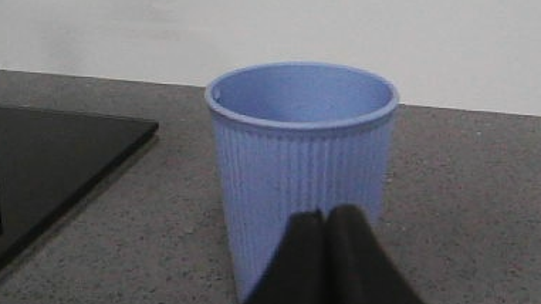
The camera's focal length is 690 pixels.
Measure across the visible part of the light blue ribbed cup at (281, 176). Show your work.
Physical size ≈ 6.8 cm
Endpoints: (223, 186), (387, 159)
Size in the image = √((387 − 223)² + (186 − 159)²) = 166 px
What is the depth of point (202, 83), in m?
0.625
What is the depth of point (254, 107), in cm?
32.2
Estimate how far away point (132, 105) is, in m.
0.571
